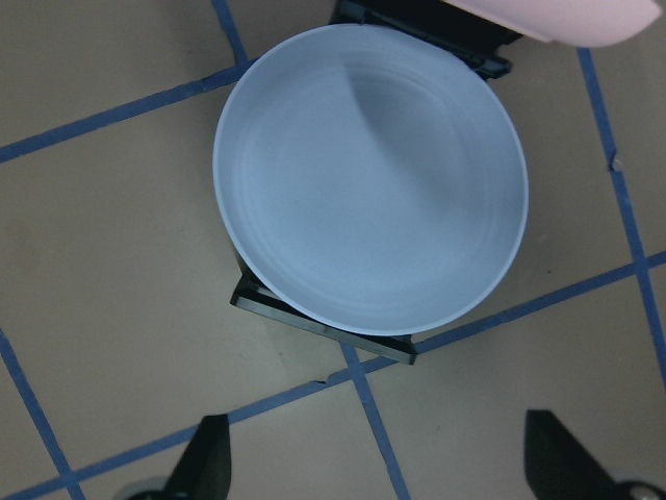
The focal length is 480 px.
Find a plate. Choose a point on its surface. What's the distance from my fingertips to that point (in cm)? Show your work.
Where the fingertips would meet: pixel (373, 424), depth ~ 16.0 cm
Plate: pixel (370, 176), depth ~ 33.5 cm
Ahead = object depth - fingertip depth = 33.5 - 16.0 = 17.5 cm
Right of the fingertips ~ 1.1 cm
Down from the fingertips ~ -10.9 cm
Total distance = sqrt(ahead**2 + right**2 + down**2) = sqrt(17.5**2 + 1.1**2 + (-10.9)**2) = 20.6 cm
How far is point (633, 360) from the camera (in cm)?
38.5
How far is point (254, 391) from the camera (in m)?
0.358
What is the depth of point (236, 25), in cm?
32.6
